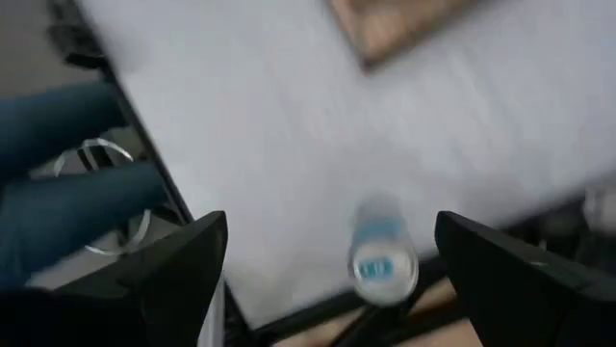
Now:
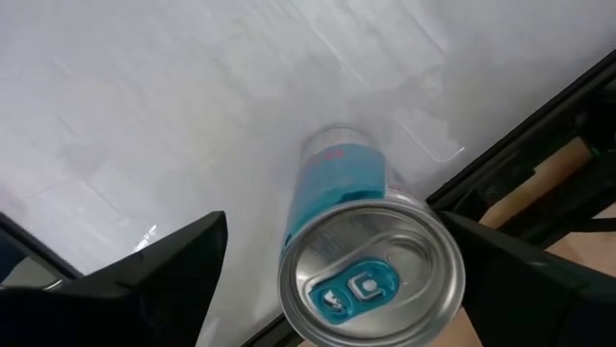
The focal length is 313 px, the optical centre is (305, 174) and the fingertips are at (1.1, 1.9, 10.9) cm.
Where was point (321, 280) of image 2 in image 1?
[364, 261]
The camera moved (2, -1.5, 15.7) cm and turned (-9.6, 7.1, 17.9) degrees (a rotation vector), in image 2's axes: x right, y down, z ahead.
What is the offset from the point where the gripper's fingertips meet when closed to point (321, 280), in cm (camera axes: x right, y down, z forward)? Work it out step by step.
Match in image 1: (364, 261)
Lens distortion: small
Without the rotation = (364, 261) rotated by (9.6, -7.1, -17.9) degrees = (339, 191)
Shift in y = 191 - 280 = -89 px
Pixels from centre = 191 - 174 = 17 px
Depth = (focal length * move down - pixels from centre * move ahead) / shift = (313 * (-1.5) - 17 * 15.7) / (-89) = (-469.5 - 266.9) / (-89) = -736.4 / (-89) = 8.3 cm
Right of the camera = (x - centre x) * depth / focal length = (321 - 305) * 8.3 / 313 = 0.4 cm
Down from the camera = (y - centre y) * depth / focal length = (280 - 174) * 8.3 / 313 = 2.8 cm
Offset = (right, down, depth) - fingertips = (0.4, 2.8, 8.3) - (1.1, 1.9, 10.9) = (-0.7, 0.9, -2.6) cm
Between the fingers? maybe
